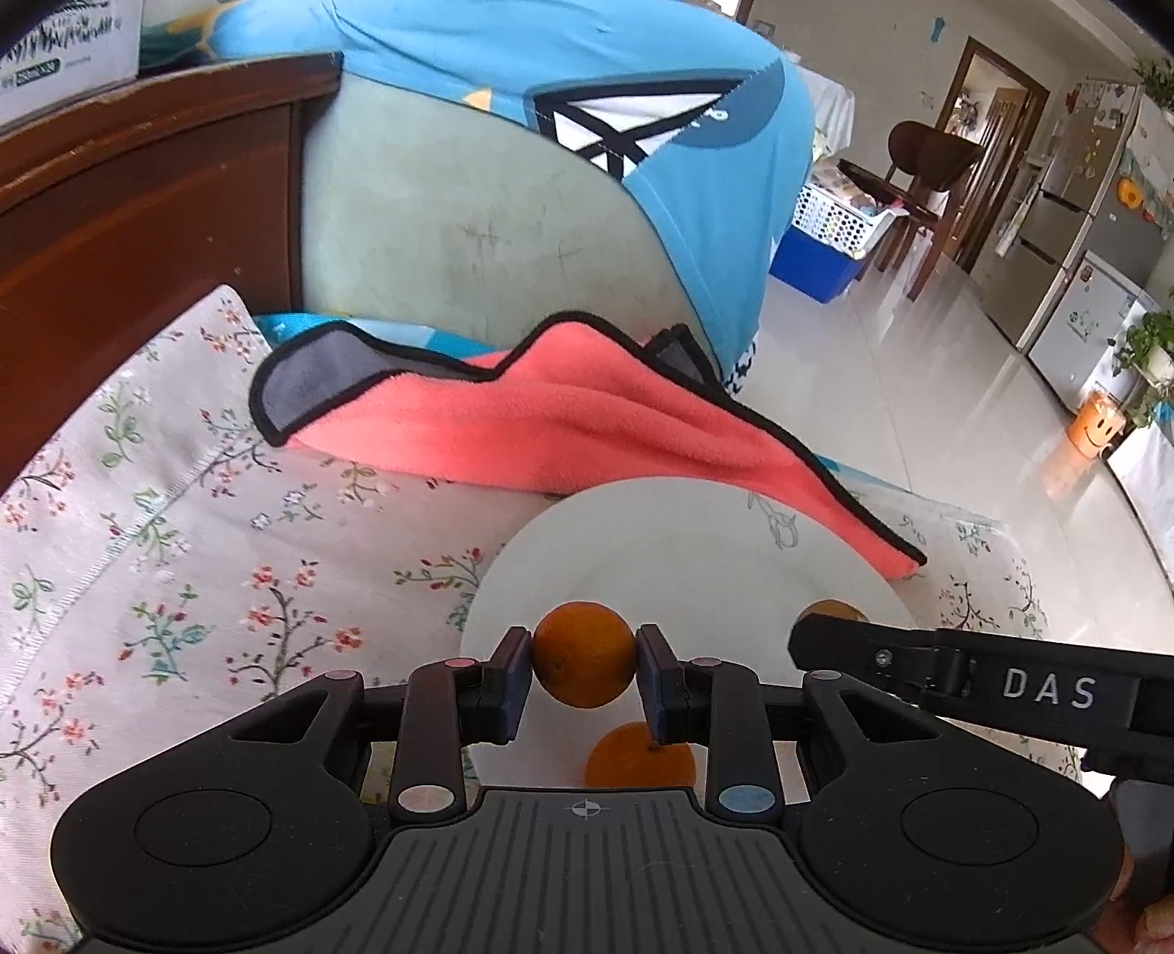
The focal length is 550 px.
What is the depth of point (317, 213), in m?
0.31
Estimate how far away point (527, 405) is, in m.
0.25
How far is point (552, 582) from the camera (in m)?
0.21
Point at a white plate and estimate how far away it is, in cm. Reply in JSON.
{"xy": [719, 564], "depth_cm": 24.3}
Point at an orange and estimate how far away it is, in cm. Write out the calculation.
Location: (585, 647)
Endpoints: (584, 602), (584, 708)
Apparent size = 708 - 602 = 106 px
True size ≈ 2.9 cm
Distance = focal length · true size / apparent size = 550 · 2.9 / 106 = 15.0 cm
